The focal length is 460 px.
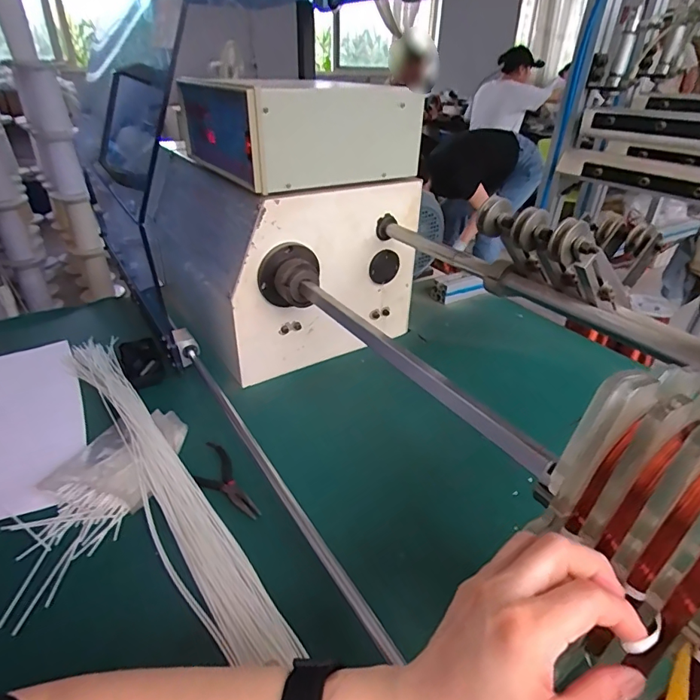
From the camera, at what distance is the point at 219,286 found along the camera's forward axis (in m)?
0.609

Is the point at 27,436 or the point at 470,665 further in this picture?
the point at 27,436

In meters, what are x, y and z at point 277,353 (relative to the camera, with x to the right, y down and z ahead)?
(-0.107, 0.005, 0.676)

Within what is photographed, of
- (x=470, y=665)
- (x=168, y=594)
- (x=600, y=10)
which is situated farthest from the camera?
(x=600, y=10)

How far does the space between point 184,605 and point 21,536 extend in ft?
0.620

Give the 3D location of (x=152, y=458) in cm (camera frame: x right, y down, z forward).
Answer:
(-22.1, 12.1, 51.2)

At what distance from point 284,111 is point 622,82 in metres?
0.678

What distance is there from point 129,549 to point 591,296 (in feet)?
1.657

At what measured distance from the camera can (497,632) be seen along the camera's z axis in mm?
204

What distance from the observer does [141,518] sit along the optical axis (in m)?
0.465

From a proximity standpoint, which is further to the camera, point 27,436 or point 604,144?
point 604,144

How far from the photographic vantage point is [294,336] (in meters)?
0.677

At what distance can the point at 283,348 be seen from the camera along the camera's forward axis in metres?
0.679

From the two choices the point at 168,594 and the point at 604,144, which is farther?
the point at 604,144

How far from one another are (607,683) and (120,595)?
38.1 cm

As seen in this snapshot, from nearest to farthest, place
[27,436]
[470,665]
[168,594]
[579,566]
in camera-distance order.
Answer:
[470,665] → [579,566] → [168,594] → [27,436]

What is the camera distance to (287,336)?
26.46 inches

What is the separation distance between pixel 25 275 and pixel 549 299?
2647mm

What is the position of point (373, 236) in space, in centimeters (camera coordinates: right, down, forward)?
(3.5, -16.7, 67.4)

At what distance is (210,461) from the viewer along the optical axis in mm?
552

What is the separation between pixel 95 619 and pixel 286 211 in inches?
18.47

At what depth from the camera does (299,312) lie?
66.1 centimetres

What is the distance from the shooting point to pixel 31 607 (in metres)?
0.392
